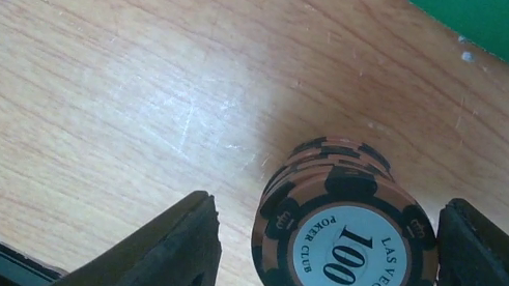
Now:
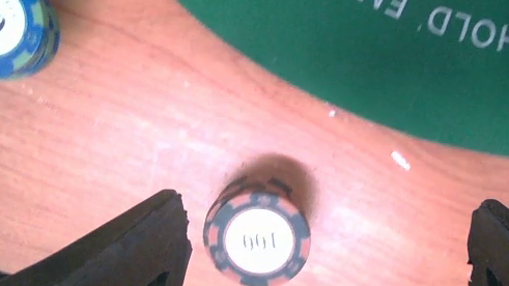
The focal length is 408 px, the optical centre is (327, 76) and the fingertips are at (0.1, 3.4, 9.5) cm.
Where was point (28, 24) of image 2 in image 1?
out of view
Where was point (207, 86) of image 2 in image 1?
out of view
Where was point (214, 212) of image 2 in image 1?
[275, 194]
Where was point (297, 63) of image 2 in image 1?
out of view
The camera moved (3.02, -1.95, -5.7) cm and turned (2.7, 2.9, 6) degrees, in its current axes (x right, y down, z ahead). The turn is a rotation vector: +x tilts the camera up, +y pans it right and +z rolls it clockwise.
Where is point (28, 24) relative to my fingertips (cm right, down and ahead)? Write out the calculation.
Match in image 1: out of view, so can't triangulate
Depth ~ 14.7 cm
Right of the camera = (x - centre x) * depth / focal length = (28 - 327) * 14.7 / 408 = -10.8 cm
Down from the camera = (y - centre y) * depth / focal length = (24 - 76) * 14.7 / 408 = -1.9 cm
Offset = (right, down, depth) - fingertips = (-10.8, -1.9, 14.7) - (0.1, 3.4, 9.5) = (-10.9, -5.3, 5.2) cm
Between the fingers? no
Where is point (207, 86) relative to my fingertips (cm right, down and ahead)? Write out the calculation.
Match in image 1: out of view, so can't triangulate
Depth ~ 17.0 cm
Right of the camera = (x - centre x) * depth / focal length = (207 - 327) * 17.0 / 408 = -5.0 cm
Down from the camera = (y - centre y) * depth / focal length = (86 - 76) * 17.0 / 408 = 0.4 cm
Offset = (right, down, depth) - fingertips = (-5.0, 0.4, 17.0) - (0.1, 3.4, 9.5) = (-5.1, -3.0, 7.5) cm
Between the fingers? no
